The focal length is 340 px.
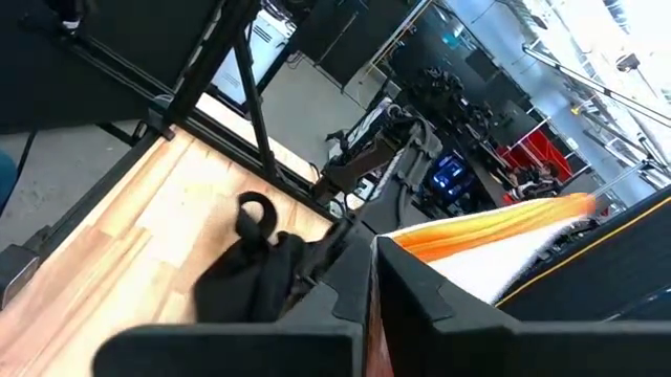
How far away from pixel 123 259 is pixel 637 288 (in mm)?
2951

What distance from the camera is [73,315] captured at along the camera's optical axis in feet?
1.216

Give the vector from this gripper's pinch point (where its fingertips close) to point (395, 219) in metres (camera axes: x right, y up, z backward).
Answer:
(0.053, -0.014, -0.271)

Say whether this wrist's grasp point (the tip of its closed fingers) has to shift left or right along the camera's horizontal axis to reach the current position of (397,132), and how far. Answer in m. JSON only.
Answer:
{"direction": "right", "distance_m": 0.074}

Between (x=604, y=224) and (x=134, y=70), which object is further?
(x=604, y=224)

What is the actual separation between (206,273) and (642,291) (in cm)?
288.8

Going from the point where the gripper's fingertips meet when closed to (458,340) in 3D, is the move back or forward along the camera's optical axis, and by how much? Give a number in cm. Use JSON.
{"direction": "back", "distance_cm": 6.1}

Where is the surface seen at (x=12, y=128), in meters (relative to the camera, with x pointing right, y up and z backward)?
(-1.226, 0.235, -1.260)

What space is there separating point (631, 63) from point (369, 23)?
316.5 cm

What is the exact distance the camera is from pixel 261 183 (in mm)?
767

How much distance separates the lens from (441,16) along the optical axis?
389.7 centimetres

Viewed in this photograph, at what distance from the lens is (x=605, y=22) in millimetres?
3951

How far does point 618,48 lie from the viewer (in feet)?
13.057

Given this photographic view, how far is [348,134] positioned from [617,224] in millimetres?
2263

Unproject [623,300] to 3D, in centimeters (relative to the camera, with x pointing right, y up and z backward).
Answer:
(195.9, -75.3, -230.8)

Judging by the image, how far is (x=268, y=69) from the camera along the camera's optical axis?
219.7 centimetres

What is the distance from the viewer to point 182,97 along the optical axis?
0.674 meters

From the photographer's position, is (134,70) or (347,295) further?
(134,70)

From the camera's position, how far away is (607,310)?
2.378 meters

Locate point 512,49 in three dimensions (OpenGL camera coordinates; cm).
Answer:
(222.0, 180.6, -430.0)

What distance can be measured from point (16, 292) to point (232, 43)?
0.490 metres

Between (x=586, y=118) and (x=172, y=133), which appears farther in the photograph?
(x=586, y=118)

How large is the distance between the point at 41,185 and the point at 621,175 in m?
5.234

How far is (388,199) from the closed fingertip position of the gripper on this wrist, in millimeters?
281

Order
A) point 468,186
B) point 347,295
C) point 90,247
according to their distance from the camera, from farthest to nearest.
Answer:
1. point 468,186
2. point 90,247
3. point 347,295

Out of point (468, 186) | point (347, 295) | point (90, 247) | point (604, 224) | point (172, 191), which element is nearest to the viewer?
point (347, 295)

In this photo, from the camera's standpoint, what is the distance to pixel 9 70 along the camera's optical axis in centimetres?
110.4
